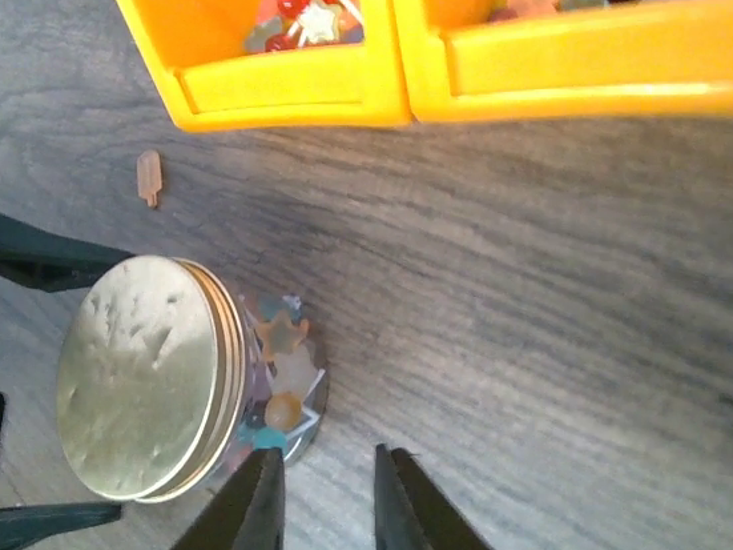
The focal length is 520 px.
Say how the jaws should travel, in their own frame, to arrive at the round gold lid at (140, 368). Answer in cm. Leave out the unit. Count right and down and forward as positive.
-6.3, 2.5, 7.4

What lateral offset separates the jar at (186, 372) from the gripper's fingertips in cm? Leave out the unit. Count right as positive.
-4.4

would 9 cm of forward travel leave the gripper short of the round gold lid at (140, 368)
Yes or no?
No

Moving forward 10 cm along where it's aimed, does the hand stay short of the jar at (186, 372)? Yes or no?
No

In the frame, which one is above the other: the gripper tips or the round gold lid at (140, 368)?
The round gold lid at (140, 368)

